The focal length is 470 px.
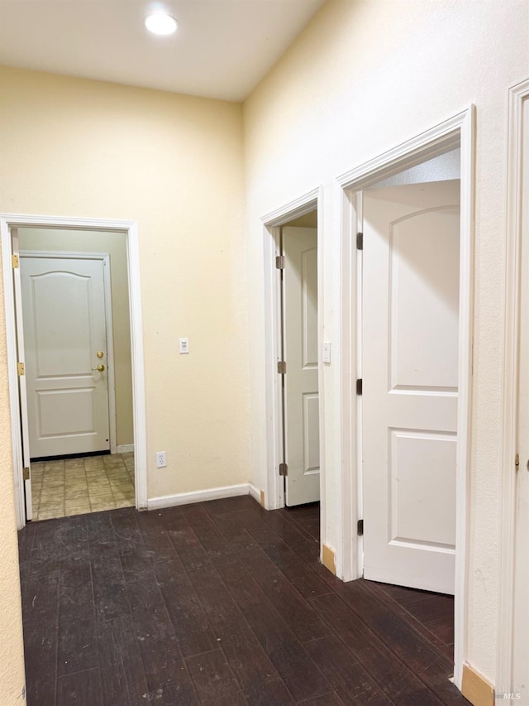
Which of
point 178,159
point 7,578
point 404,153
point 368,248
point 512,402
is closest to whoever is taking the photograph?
point 7,578

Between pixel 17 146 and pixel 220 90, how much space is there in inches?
56.7

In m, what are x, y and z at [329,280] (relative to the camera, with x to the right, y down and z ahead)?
(0.35, -0.39, 2.51)

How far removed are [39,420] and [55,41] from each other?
3480 millimetres

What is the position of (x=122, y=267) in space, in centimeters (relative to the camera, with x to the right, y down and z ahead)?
(-154, -93, 508)

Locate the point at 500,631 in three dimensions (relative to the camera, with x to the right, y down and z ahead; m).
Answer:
(0.79, 0.94, 1.57)

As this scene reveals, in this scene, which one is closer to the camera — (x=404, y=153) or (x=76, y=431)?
(x=404, y=153)

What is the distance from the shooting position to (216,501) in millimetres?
3652

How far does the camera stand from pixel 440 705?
1669mm

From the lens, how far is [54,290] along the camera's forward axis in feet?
15.8

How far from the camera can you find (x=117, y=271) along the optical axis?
505cm

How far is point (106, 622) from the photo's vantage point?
86.9 inches

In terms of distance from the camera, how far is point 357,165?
88.0 inches

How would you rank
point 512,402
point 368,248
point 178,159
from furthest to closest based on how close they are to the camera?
1. point 178,159
2. point 368,248
3. point 512,402

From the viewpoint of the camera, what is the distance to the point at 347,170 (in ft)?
7.55

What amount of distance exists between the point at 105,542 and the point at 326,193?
2537 mm

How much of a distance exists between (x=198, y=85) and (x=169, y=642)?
3.38 m

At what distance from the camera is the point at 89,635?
212 centimetres

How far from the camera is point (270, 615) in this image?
222 centimetres

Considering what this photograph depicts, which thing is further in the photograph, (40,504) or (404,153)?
(40,504)

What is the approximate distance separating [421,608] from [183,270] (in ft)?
8.59

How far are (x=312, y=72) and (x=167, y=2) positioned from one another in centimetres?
83

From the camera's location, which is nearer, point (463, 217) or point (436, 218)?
point (463, 217)
